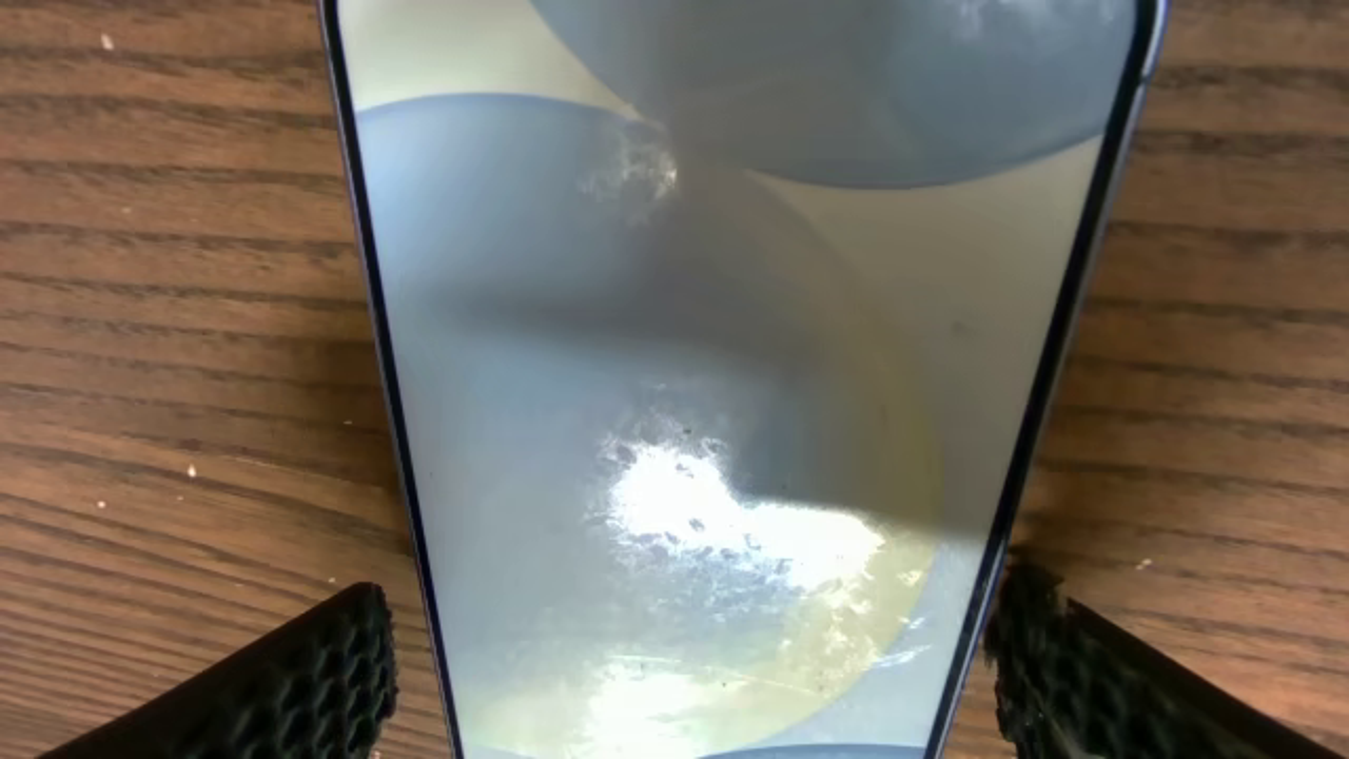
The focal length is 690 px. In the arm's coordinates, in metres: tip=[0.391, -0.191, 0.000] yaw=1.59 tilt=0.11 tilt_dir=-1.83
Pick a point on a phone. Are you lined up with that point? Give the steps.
Phone: pixel (732, 209)
Where the gripper would land: (671, 608)
Error right in the picture: about 0.006 m
Error up in the picture: about 0.056 m
Picture right, in the arm's axes = (cos(yaw), sin(yaw)) = (cos(1.59), sin(1.59)) = (-0.019, 1.000)
Picture up, in the arm's axes = (-sin(yaw), cos(yaw)) = (-1.000, -0.019)
Move = error right * picture right + error up * picture up = 0.006 * (-0.019, 1.000) + 0.056 * (-1.000, -0.019) = (-0.056, 0.005) m
New position = tip + move = (0.391, -0.191) + (-0.056, 0.005) = (0.335, -0.186) m
Distance to move = sqrt((-0.056)^2 + 0.005^2) = 0.056 m
Lined up (within 0.02 m)? 0.056 >= 0.02, so no
